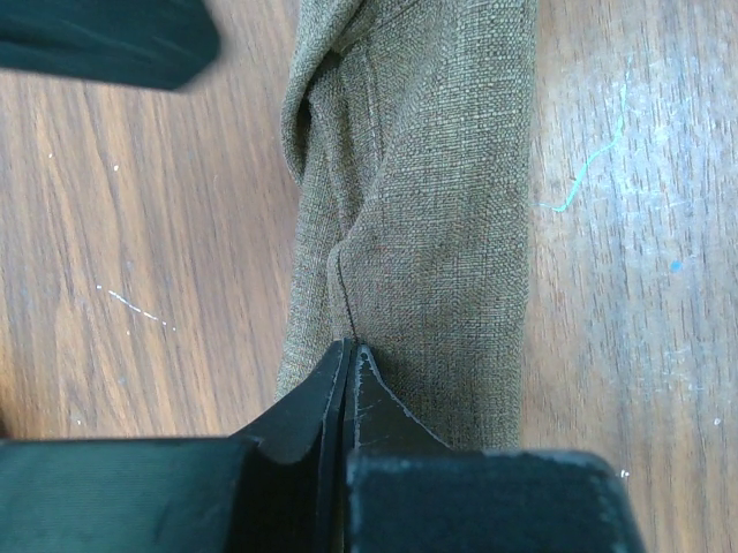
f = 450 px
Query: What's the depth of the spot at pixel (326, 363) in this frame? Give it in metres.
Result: Somewhere near 0.121 metres.
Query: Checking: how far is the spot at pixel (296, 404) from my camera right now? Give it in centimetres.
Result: It's 9.3 centimetres away.
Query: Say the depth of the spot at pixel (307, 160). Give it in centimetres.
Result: Depth: 15.0 centimetres.
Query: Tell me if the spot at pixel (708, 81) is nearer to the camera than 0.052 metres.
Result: No
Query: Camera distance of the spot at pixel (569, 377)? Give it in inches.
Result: Approximately 5.5 inches.
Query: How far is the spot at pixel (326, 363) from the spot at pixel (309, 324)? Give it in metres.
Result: It's about 0.032 metres.
